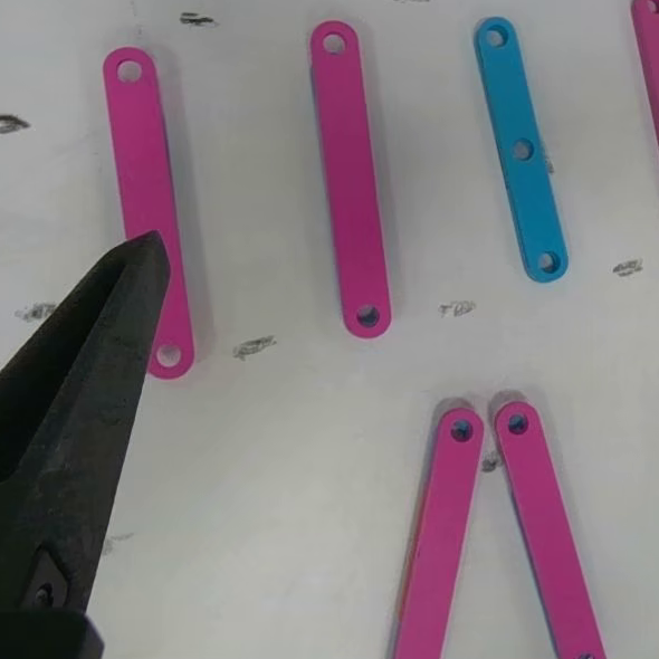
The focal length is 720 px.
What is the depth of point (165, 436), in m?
0.29
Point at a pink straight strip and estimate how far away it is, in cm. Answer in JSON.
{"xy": [652, 8], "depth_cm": 33.8}
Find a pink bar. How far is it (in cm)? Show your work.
Pixel: (340, 97)
Endpoints: (331, 20), (369, 337)
Span in the image = √((369 - 331)² + (337 - 20)²) = 319 px
Physical span ≈ 13.2 cm
Distance = focal length × physical span / span in the image = 720 × 13.2 / 319 = 29.8 cm
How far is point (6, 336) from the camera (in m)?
0.28
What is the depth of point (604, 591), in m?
0.33
